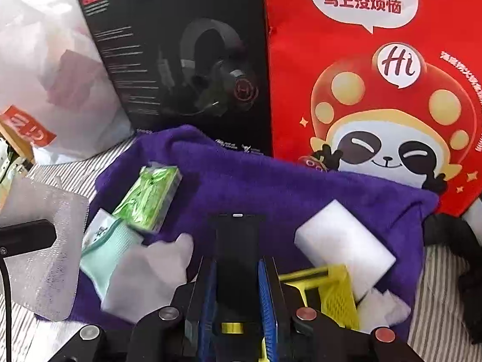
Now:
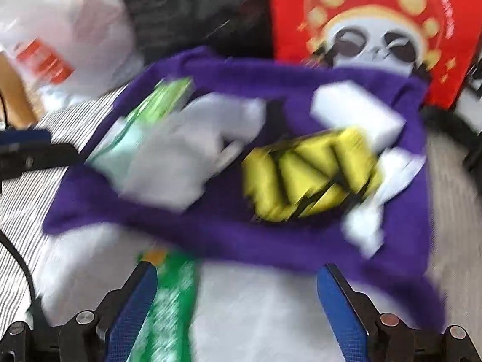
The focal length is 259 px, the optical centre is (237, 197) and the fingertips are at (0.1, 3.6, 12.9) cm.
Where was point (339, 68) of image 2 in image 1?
[342, 173]
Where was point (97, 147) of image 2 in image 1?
[81, 239]
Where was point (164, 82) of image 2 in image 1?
[148, 170]
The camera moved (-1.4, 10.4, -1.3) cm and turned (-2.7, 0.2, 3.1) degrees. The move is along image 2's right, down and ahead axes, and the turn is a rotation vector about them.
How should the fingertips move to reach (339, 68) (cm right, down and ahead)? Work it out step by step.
Match in image 1: (342, 173)
Lens distortion: too large to triangulate
Depth by eye ~ 24.6 cm
Right of the camera ~ 11.3 cm
Down from the camera ~ -14.3 cm
From the fingertips = (right, down, depth) - fingertips = (11.3, -14.3, 24.6) - (0.1, 3.6, 12.9) = (11.2, -17.9, 11.7) cm
Would closing now pinch that exact spot? no
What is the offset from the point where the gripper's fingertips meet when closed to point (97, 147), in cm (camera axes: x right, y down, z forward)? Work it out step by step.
Match in image 1: (81, 239)
Lens distortion: too large to triangulate
Depth by eye ~ 25.4 cm
Right of the camera ~ -15.5 cm
Down from the camera ~ -5.6 cm
From the fingertips = (right, down, depth) - fingertips = (-15.5, -5.6, 25.4) - (0.1, 3.6, 12.9) = (-15.6, -9.2, 12.5) cm
Would closing now pinch that exact spot? no
